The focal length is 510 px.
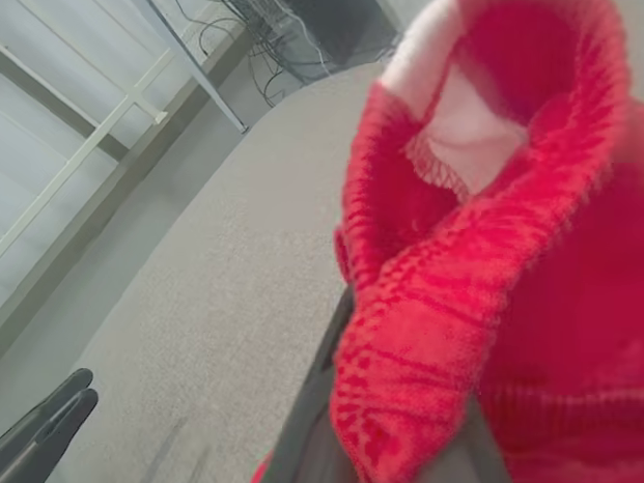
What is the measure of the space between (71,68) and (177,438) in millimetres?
1463

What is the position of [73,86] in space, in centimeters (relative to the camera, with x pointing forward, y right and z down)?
(152.7, -72.3, -45.4)

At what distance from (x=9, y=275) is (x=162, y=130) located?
0.592m

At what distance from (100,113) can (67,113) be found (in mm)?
85

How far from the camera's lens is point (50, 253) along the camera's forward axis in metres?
1.555

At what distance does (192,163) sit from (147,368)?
1.212 m

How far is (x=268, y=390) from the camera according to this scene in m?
0.310

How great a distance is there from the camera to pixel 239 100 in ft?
4.925

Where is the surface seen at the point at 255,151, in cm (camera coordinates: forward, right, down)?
(61.9, -8.0, -10.9)

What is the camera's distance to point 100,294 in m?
1.513

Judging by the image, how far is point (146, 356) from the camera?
461mm

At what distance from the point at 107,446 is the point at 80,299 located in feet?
4.022

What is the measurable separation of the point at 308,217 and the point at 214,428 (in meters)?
0.164

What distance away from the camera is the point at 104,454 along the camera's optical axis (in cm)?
41.7

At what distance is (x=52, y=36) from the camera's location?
1.475 metres

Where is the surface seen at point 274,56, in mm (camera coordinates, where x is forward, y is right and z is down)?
(1270, -121, -467)

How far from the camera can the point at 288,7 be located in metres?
1.083

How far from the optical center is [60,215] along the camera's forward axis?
1572 millimetres
